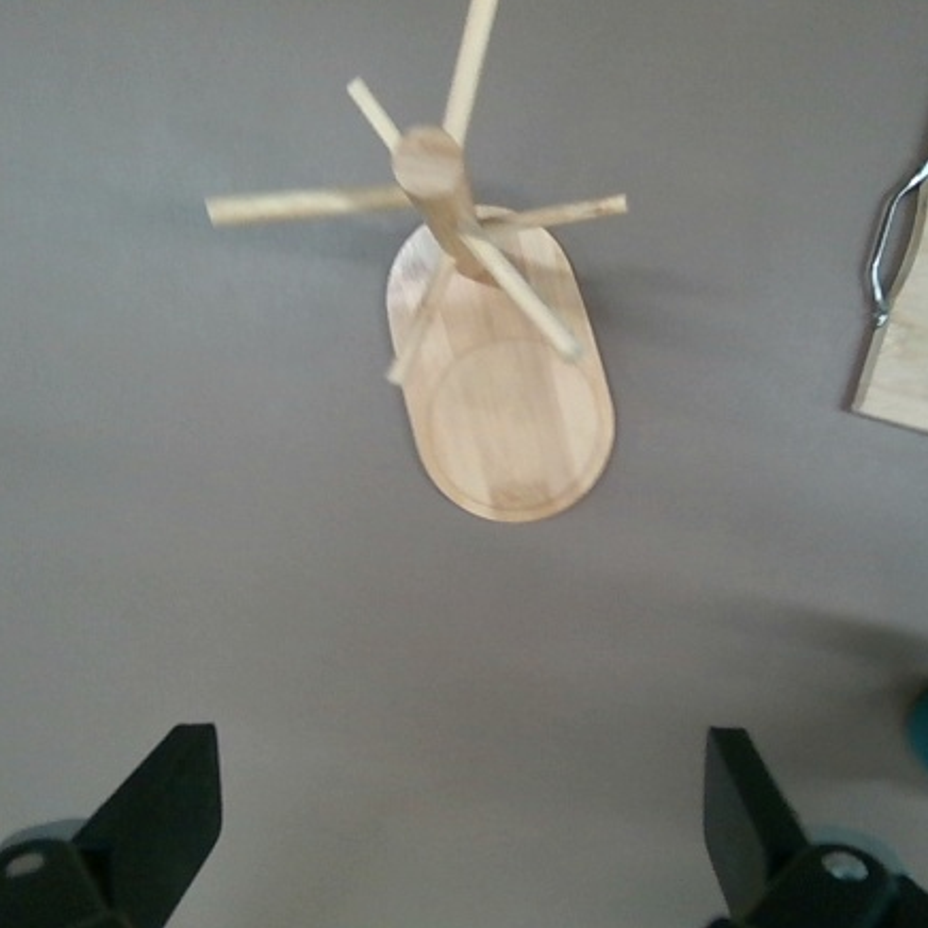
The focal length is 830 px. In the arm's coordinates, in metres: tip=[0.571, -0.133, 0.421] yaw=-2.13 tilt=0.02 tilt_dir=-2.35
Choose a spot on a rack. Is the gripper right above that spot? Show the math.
Rack: at (496, 367)
Going straight down, the gripper lands at: (490, 497)
Error right in the image ≈ 0.007 m
Error up in the image ≈ 0.091 m
Image right, in the arm's axes = (cos(yaw), sin(yaw)) = (cos(-2.13), sin(-2.13)) = (-0.531, -0.848)
Image up, in the arm's axes = (-sin(yaw), cos(yaw)) = (0.848, -0.531)
Move = error right × image right + error up × image up = 0.007 × (-0.531, -0.848) + 0.091 × (0.848, -0.531) = (0.073, -0.054) m
Target = tip + move = (0.571, -0.133) + (0.073, -0.054) = (0.644, -0.187) m
Distance to move = √(0.073² + (-0.054)²) = 0.091 m
Lined up (within 0.02 m)? 0.091 ≥ 0.02, so no
